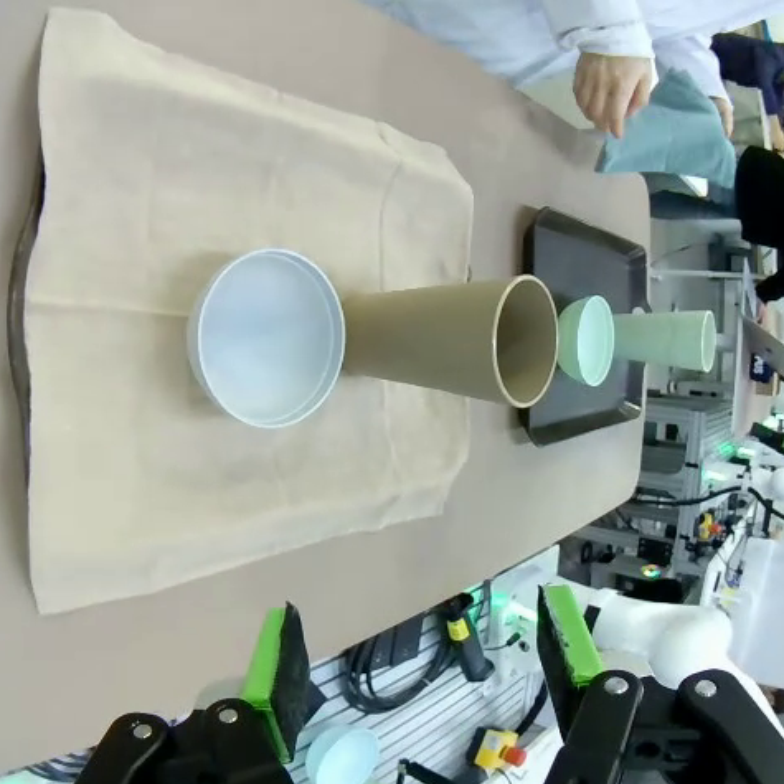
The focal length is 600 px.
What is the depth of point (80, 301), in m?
0.325
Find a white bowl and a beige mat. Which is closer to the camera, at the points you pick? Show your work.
White bowl: at (266, 340), depth ≈ 42.3 cm
Beige mat: at (193, 164), depth ≈ 36.7 cm
Depths: 36.7 < 42.3
Closer: beige mat
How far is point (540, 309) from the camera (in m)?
0.404
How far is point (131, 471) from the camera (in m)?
0.365
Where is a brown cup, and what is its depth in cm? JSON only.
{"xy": [443, 340], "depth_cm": 38.2}
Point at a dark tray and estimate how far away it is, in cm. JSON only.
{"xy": [20, 299], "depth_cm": 30.1}
